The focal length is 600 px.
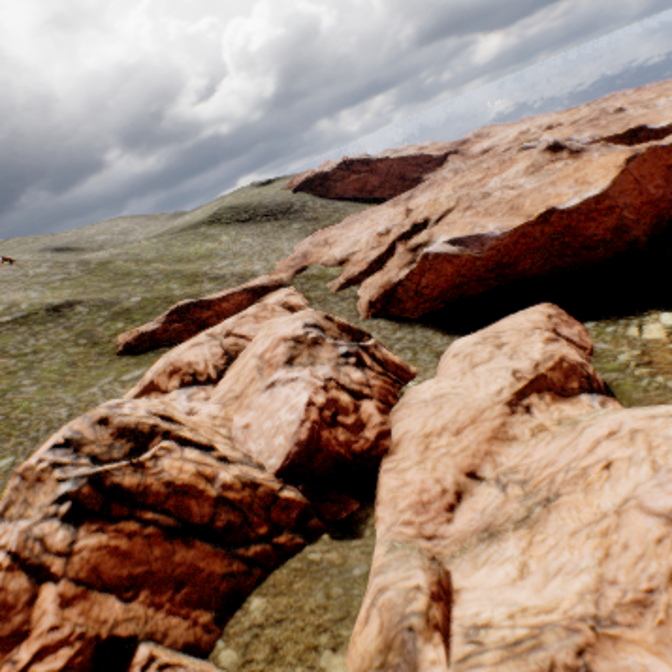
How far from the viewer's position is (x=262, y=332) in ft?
144

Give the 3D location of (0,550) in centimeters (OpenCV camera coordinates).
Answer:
(-1386, 871, 2534)

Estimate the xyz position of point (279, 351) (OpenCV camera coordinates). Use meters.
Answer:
(-3.72, 0.80, 38.81)

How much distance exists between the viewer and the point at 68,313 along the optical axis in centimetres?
6069

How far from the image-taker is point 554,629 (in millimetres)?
21000

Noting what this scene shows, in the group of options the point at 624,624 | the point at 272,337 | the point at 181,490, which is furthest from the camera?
the point at 272,337

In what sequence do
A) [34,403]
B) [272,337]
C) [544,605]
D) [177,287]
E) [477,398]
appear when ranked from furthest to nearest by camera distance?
[177,287], [34,403], [272,337], [477,398], [544,605]

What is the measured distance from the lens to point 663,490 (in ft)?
73.1

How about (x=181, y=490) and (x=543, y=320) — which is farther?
(x=543, y=320)

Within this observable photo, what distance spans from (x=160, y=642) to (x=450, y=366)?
76.4 feet

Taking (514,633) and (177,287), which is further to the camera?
(177,287)

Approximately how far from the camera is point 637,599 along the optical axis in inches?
831

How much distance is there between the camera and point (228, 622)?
26.0 meters

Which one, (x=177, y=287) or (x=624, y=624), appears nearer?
(x=624, y=624)

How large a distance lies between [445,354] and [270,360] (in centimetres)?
1322

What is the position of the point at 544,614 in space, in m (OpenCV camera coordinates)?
(7.03, 9.32, 21.87)

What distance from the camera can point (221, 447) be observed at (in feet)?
110

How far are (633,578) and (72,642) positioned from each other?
1981 centimetres

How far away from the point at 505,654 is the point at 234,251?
62.1m

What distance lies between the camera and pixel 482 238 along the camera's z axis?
50.7 meters

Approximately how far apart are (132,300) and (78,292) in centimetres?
829

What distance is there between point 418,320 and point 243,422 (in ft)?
66.6

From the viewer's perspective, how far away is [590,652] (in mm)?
20314
